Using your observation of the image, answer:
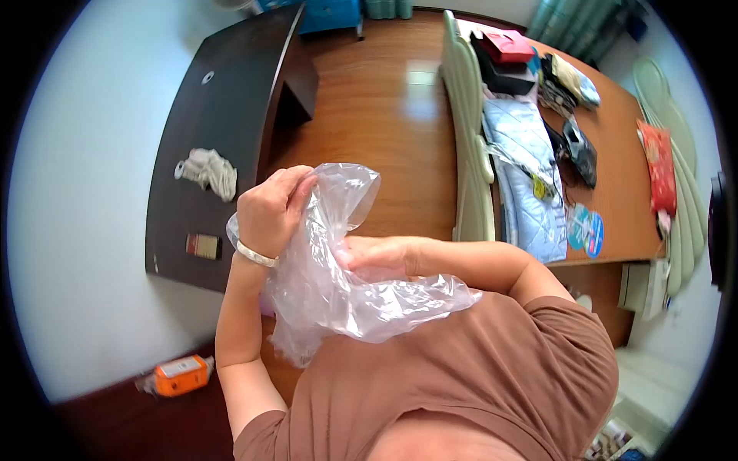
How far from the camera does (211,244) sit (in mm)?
664

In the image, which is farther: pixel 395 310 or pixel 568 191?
pixel 568 191

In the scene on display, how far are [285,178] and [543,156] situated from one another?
0.936 m

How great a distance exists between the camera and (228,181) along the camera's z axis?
64.7 cm

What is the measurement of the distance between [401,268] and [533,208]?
2.171 feet

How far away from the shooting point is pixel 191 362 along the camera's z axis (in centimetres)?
75.4

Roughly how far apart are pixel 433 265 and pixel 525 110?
931 mm

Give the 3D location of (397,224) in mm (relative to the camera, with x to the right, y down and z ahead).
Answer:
(155, -41, 1311)

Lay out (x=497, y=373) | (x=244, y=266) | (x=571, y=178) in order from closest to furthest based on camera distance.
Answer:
1. (x=497, y=373)
2. (x=244, y=266)
3. (x=571, y=178)

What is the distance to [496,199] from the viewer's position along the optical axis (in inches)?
33.00

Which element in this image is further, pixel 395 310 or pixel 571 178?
pixel 571 178

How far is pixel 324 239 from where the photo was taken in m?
0.238

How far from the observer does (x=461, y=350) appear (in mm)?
199

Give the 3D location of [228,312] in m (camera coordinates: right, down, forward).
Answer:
(-0.192, 0.110, 0.266)

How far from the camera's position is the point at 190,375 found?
2.309 ft

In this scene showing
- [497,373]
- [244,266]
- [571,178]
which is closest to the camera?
[497,373]

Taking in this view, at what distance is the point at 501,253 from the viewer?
0.304 meters

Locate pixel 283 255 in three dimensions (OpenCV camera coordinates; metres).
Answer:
(-0.112, 0.031, 0.292)

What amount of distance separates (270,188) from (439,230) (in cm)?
118.1

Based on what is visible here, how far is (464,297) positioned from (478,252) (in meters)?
0.134

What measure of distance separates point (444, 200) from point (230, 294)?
4.178 ft

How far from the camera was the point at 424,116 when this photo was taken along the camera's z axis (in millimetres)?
1737

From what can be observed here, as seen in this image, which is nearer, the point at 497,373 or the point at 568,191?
the point at 497,373
